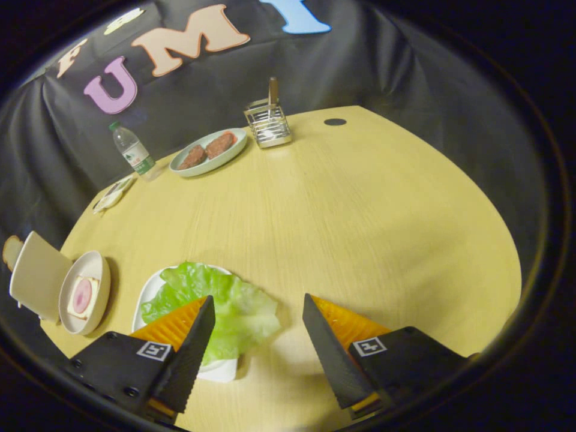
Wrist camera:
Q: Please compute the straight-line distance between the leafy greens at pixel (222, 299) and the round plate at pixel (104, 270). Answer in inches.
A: I'd say 9.5 inches.
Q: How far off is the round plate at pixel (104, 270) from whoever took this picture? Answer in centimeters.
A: Roughly 20.1 centimeters from the viewpoint.
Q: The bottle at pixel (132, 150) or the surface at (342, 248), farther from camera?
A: The bottle at pixel (132, 150) sits farther back.
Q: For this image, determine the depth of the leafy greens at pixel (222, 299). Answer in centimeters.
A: The leafy greens at pixel (222, 299) sits about 15.6 centimeters away.
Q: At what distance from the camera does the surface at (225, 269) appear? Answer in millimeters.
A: 202 millimeters.
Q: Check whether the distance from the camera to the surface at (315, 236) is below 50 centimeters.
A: yes
